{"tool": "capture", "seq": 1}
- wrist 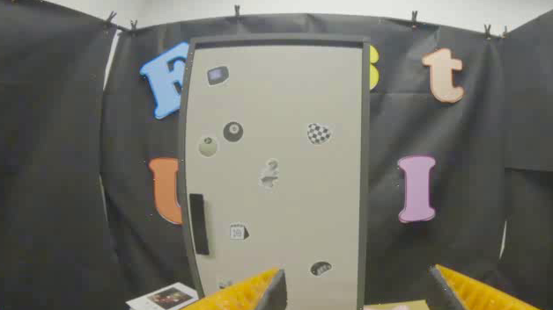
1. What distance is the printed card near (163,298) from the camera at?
about 85.4 cm
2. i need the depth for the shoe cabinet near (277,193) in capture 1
about 56.5 cm
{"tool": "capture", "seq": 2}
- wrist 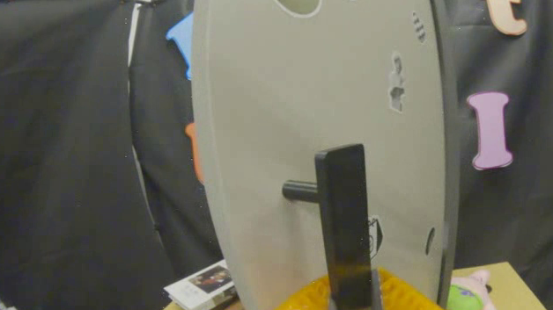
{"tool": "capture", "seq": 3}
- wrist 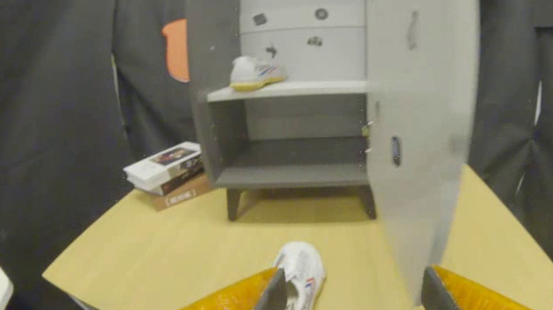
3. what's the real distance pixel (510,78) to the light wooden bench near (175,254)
about 128.5 cm
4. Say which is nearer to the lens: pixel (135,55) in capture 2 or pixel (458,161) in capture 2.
pixel (458,161) in capture 2
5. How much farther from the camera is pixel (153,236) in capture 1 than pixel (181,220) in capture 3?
39.4 cm
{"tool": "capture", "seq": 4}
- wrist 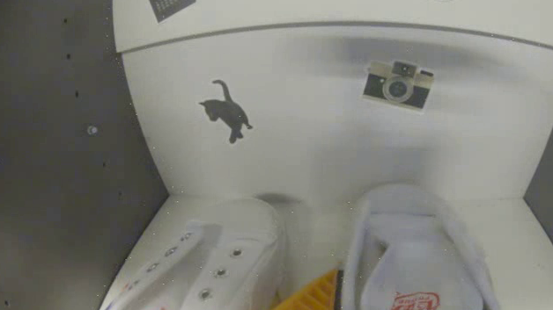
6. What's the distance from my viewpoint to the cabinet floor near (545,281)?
about 11.3 cm
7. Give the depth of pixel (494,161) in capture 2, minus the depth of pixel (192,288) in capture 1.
-29.7 cm
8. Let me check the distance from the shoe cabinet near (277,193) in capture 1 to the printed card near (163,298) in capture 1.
about 70.8 cm
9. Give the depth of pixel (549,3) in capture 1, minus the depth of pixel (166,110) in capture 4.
67.1 cm
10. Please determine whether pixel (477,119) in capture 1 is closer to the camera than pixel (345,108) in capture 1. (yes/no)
no
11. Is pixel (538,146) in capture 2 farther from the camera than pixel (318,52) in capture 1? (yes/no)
yes
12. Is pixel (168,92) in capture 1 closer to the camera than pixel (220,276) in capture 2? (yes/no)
no
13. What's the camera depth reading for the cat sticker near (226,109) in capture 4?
about 19.6 cm
